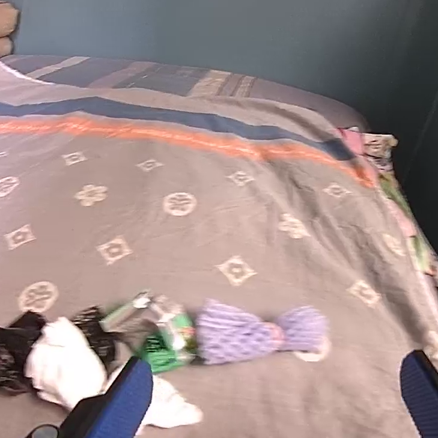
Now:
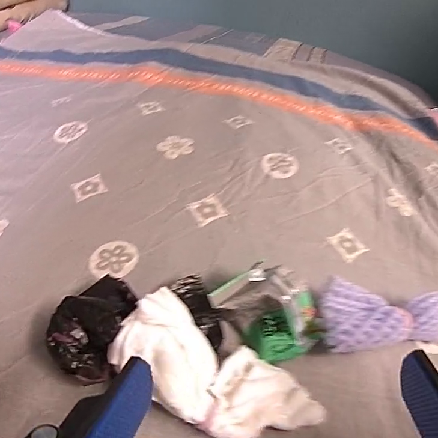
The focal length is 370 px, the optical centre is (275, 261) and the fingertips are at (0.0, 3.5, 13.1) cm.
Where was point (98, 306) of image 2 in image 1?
[19, 334]
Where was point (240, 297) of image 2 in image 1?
[127, 321]
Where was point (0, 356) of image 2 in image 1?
out of view
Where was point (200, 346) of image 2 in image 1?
[92, 362]
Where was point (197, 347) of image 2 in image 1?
[90, 363]
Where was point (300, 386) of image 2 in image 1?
[177, 392]
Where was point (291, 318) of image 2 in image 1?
[167, 337]
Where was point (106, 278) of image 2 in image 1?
[27, 313]
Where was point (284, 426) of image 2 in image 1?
[163, 425]
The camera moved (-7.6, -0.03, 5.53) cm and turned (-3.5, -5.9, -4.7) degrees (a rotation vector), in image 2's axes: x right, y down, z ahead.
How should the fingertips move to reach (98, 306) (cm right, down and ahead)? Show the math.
Same point in image 1: (19, 334)
Lens distortion: too large to triangulate
Depth by eye ≈ 21.0 cm
Right of the camera ≈ -11.0 cm
Down from the camera ≈ 2.8 cm
Offset = (right, down, depth) - fingertips = (-11.0, 2.8, 21.0) - (0.0, 3.5, 13.1) = (-11.0, -0.7, 7.9) cm
If I closed now, would that point be between the fingertips? no
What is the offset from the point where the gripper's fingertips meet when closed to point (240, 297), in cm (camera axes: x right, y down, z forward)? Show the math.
Same point in image 1: (127, 321)
Lens distortion: too large to triangulate
Depth by eye ≈ 26.0 cm
Right of the camera = (x - centre x) · depth / focal length = (240 - 275) · 26.0 / 370 = -2.5 cm
Down from the camera = (y - centre y) · depth / focal length = (297 - 261) · 26.0 / 370 = 2.5 cm
Offset = (right, down, depth) - fingertips = (-2.5, 2.5, 26.0) - (0.0, 3.5, 13.1) = (-2.5, -1.0, 12.9) cm
If I closed now, would that point be between the fingertips? no
